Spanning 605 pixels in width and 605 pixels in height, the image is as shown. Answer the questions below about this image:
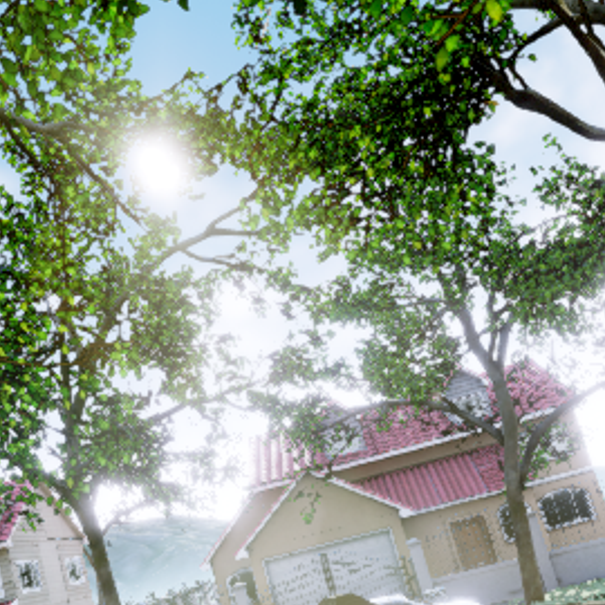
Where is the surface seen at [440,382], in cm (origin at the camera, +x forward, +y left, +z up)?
(2541, -474, -304)

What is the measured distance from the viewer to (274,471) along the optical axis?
1327 inches

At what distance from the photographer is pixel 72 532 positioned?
34874 millimetres

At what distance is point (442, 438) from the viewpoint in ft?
108

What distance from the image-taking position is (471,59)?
33.0ft

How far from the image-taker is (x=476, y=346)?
22.5 metres

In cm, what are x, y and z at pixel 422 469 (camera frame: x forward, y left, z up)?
(3277, -549, -797)

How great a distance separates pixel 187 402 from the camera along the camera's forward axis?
22079 mm

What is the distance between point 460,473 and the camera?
3179 cm

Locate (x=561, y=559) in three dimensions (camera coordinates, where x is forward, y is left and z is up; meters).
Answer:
(22.01, -8.07, -8.18)

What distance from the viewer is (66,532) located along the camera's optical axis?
1341 inches

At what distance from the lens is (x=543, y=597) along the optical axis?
63.6 feet
